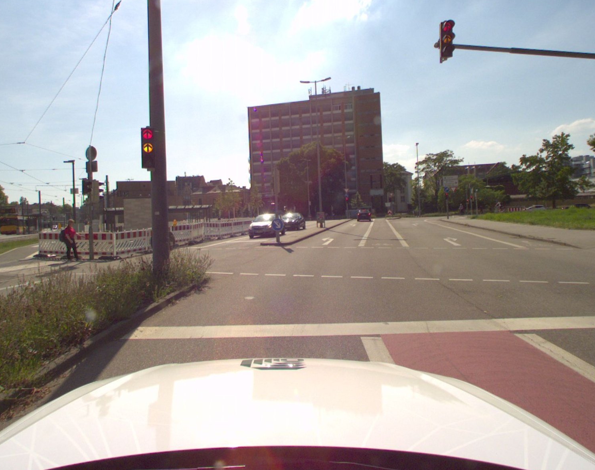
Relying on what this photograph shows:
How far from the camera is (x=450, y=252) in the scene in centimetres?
1387

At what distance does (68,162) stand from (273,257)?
1367cm

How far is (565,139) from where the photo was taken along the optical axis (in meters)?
79.4

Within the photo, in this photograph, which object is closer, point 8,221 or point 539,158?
point 8,221

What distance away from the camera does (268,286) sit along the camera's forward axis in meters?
8.00

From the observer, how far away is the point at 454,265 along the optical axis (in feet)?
35.6

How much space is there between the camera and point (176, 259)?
314 inches

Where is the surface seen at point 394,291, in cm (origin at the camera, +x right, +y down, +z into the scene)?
(179, 105, 763)

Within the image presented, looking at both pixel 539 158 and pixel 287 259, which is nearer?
pixel 287 259

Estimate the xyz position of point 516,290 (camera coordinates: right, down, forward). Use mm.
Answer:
(4002, 988, 7600)

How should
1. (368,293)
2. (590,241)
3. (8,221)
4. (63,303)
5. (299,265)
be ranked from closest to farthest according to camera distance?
(63,303) → (368,293) → (299,265) → (590,241) → (8,221)

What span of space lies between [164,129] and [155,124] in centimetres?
21

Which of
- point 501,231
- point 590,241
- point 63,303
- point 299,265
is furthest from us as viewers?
point 501,231

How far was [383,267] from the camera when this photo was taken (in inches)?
416

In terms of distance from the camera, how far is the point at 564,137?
7926cm

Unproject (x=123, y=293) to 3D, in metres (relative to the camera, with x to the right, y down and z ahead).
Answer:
(-2.52, 0.84, 5.43)

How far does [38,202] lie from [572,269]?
7193 centimetres

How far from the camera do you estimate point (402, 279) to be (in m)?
8.75

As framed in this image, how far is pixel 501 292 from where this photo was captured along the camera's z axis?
7.42 metres

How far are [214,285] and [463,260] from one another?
7512 millimetres

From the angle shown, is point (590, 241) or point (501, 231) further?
point (501, 231)

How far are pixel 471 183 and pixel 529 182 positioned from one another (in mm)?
17421

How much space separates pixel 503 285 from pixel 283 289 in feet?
14.2
